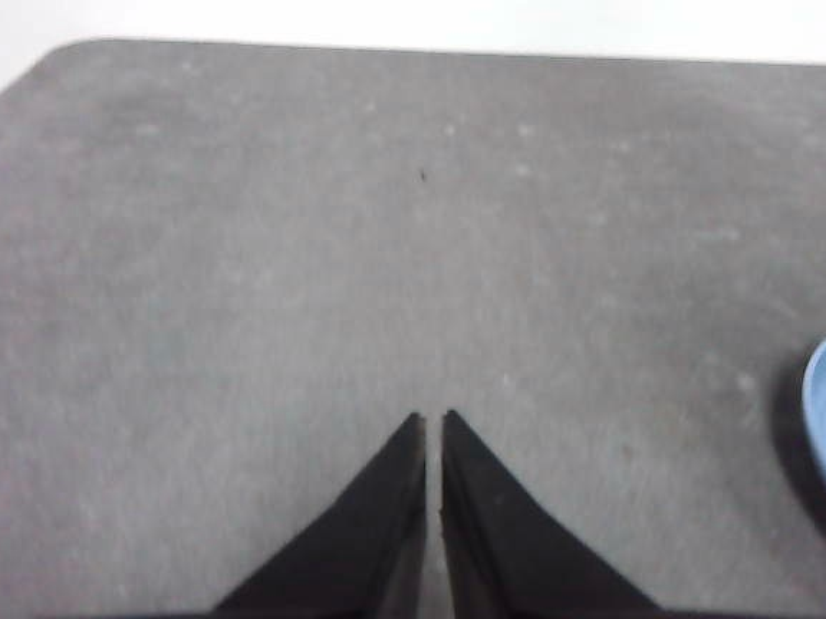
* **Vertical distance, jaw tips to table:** 5.1 inches.
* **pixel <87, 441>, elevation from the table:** 0.0 inches.
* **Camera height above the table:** 8.9 inches.
